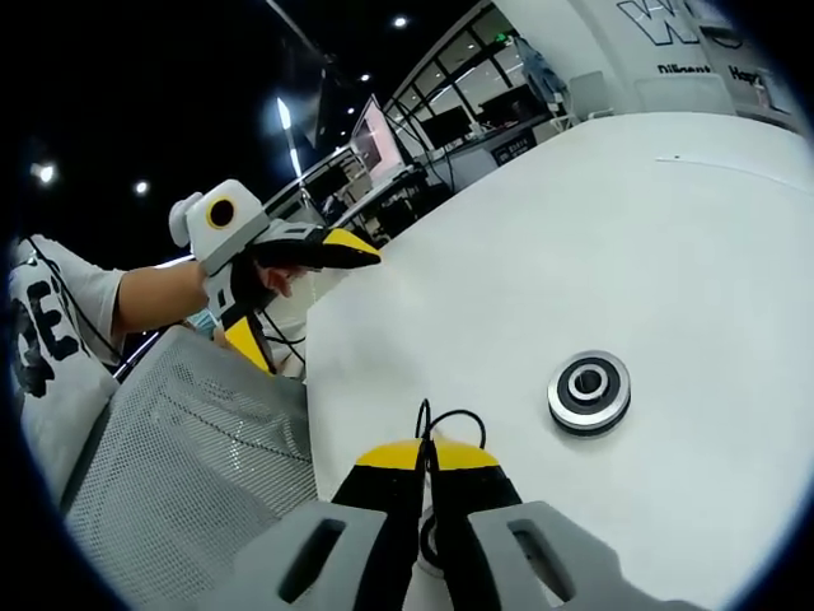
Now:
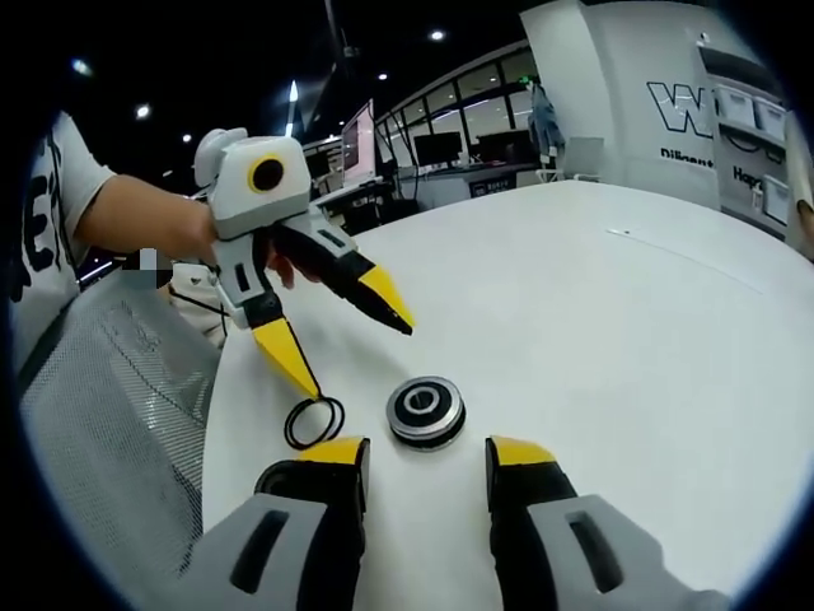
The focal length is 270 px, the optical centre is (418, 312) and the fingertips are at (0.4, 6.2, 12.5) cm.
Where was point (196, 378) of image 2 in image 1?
[282, 418]
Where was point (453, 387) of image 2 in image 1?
[618, 363]
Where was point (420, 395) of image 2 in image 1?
[584, 375]
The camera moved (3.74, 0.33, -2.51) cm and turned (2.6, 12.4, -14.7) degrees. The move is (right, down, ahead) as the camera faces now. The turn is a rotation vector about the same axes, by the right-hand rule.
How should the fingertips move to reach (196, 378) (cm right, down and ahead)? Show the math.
Same point in image 1: (282, 418)
Lens distortion: too large to triangulate
Depth ≈ 21.9 cm
Right of the camera ≈ -24.8 cm
Down from the camera ≈ 7.4 cm
From the fingertips = (right, down, depth) - fingertips = (-24.8, 7.4, 21.9) - (0.4, 6.2, 12.5) = (-25.2, 1.2, 9.4) cm
Between the fingers? no
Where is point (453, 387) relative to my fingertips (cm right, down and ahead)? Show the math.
Same point in image 1: (618, 363)
Lens distortion: too large to triangulate
Depth ≈ 14.3 cm
Right of the camera = (x - centre x) · depth / focal length = (453 - 418) · 14.3 / 270 = 1.9 cm
Down from the camera = (y - centre y) · depth / focal length = (387 - 312) · 14.3 / 270 = 4.0 cm
From the fingertips = (right, down, depth) - fingertips = (1.9, 4.0, 14.3) - (0.4, 6.2, 12.5) = (1.5, -2.2, 1.8) cm
Between the fingers? no
